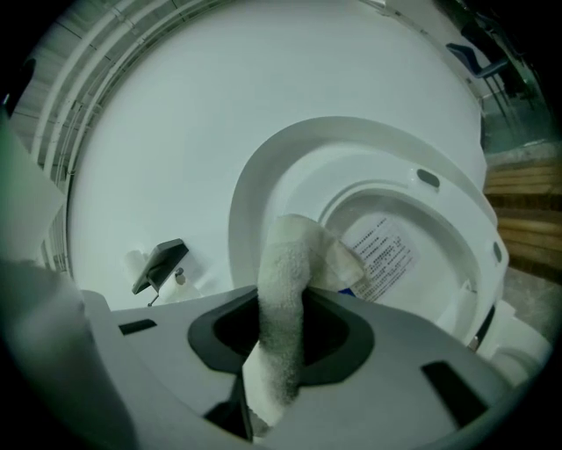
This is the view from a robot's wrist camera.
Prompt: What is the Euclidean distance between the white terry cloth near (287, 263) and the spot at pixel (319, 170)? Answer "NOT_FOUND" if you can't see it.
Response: 158 mm

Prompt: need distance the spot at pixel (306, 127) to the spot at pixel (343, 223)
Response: 154 mm

